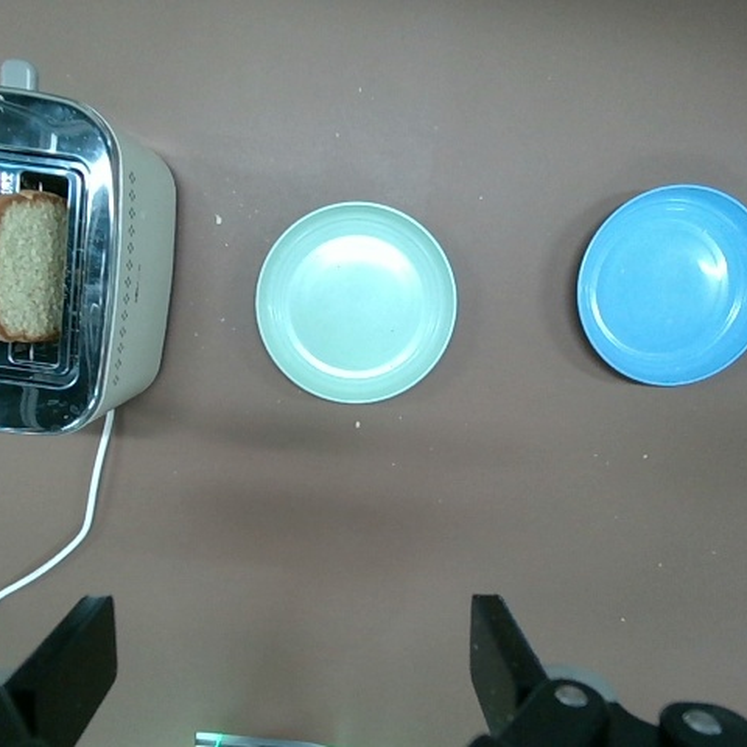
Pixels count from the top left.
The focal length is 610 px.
Of the two upright gridlines in a rule-of-thirds overlay, which one, right or left, is closer to the toaster? -> left
Would the NumPy slice img[:, img.shape[1] // 2:] include the toaster? -> no
